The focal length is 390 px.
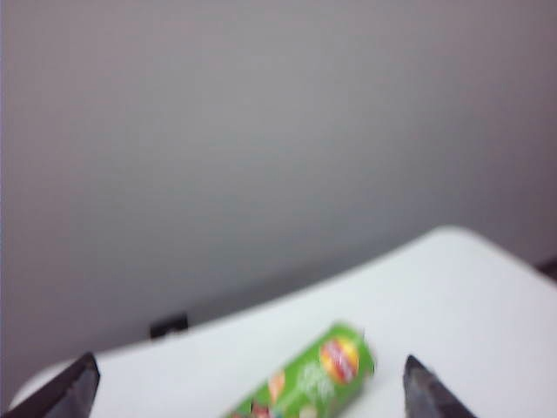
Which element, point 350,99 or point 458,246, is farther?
point 350,99

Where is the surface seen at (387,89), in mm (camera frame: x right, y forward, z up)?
(226, 879, 268)

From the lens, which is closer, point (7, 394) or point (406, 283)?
point (406, 283)

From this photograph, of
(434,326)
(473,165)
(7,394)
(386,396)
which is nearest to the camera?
(386,396)

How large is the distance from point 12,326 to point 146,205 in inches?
13.87

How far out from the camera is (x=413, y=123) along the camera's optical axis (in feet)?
3.124

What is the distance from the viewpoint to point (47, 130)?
0.648m

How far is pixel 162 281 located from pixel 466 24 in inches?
34.79

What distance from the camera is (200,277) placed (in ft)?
3.025

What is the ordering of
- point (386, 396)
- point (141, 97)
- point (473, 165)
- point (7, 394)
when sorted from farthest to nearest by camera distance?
1. point (473, 165)
2. point (7, 394)
3. point (141, 97)
4. point (386, 396)

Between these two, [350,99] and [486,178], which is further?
[486,178]

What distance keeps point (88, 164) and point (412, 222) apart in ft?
2.720

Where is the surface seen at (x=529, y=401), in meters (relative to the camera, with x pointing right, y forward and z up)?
(0.269, 0.435, -0.210)

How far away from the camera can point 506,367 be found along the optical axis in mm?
477

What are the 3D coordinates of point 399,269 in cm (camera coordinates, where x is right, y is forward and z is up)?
(18.4, 64.4, -9.7)

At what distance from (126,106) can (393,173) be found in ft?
2.106

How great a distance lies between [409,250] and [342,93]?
1.195 ft

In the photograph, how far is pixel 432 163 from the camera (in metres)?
1.038

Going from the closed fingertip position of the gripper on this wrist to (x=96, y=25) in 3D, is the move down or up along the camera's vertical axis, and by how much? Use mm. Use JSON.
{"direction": "up", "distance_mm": 322}

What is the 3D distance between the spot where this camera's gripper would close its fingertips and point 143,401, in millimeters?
418

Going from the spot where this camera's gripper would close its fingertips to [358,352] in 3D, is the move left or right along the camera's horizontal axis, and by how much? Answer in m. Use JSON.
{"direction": "right", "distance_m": 0.085}

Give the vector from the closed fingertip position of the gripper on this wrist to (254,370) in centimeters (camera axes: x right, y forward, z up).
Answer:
(-2.8, 38.1, -15.5)

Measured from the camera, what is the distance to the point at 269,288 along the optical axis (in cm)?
103.3

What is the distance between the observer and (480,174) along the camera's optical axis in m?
1.136

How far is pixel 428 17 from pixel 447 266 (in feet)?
1.741

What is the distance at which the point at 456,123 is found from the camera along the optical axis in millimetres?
1006

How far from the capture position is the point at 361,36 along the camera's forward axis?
79.7cm
